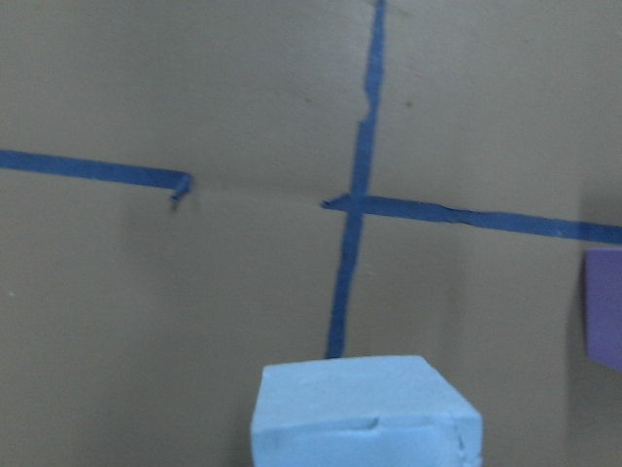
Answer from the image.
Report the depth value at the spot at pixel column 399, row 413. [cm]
11.7
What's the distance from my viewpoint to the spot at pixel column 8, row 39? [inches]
9.4
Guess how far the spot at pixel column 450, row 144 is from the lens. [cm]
24.5
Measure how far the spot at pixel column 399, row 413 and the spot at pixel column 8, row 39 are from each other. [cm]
26.8
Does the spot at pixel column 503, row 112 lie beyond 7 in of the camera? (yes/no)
yes
